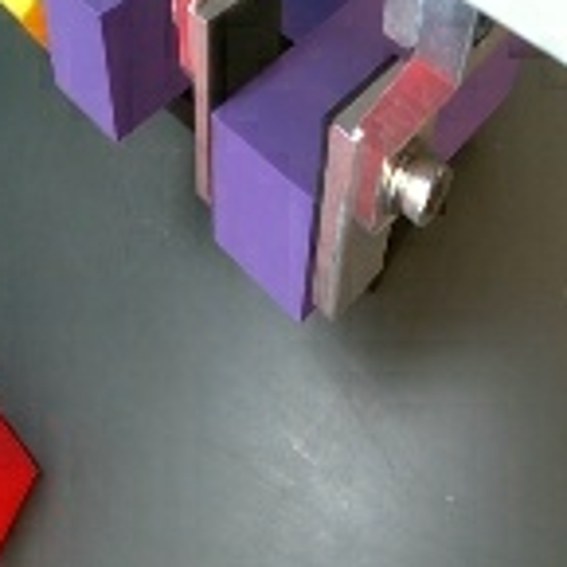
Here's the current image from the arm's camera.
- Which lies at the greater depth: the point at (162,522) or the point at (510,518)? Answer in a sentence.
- As for the point at (162,522) and the point at (510,518), the farther away is the point at (162,522).
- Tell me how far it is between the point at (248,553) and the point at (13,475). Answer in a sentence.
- As the crow flies, the point at (248,553) to the point at (13,475) is 9.3 centimeters.
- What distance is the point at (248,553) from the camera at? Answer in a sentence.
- In this image, the depth of the point at (248,553) is roughly 21.4 centimeters.
